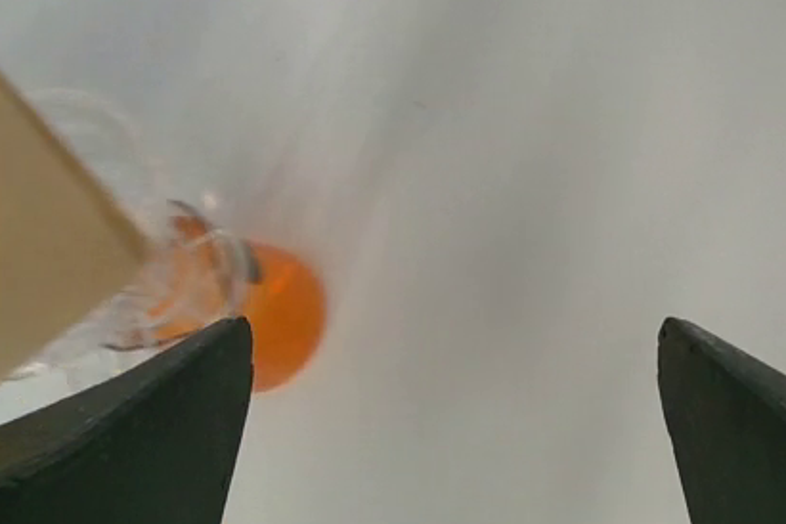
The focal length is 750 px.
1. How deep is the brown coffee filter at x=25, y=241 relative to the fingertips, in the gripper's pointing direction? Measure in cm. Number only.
6.8
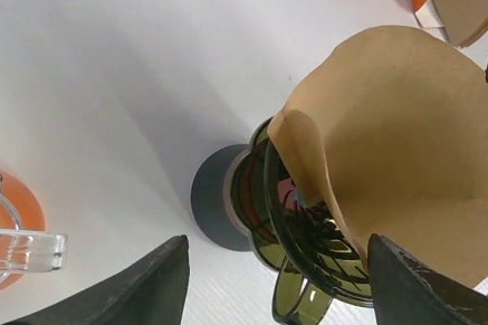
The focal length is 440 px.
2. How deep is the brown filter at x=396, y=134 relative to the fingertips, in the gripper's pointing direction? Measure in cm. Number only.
6.7
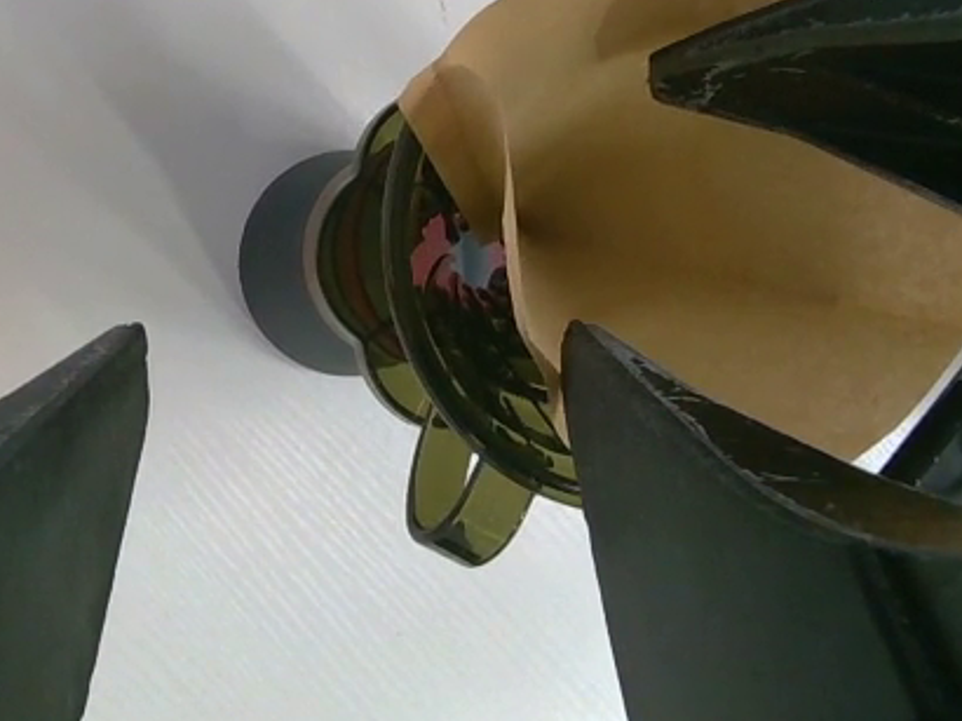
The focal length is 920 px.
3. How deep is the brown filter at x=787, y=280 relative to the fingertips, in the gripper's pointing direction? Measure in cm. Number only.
3.1
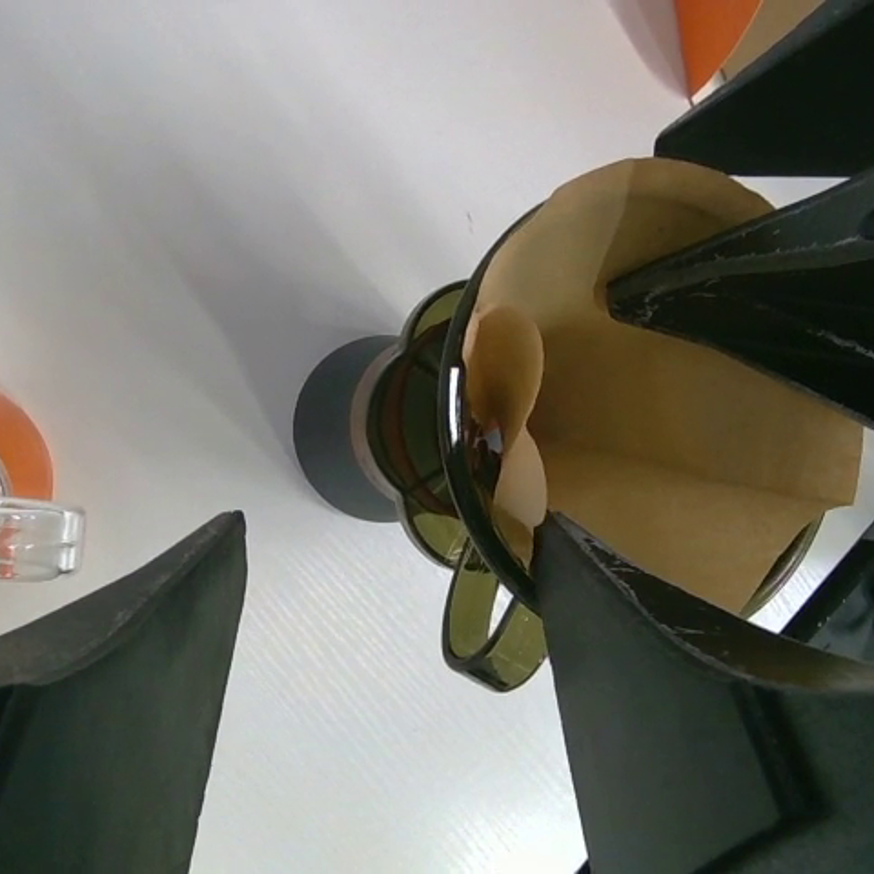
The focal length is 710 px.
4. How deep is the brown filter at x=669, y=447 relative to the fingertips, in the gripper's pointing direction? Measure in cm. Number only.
3.8
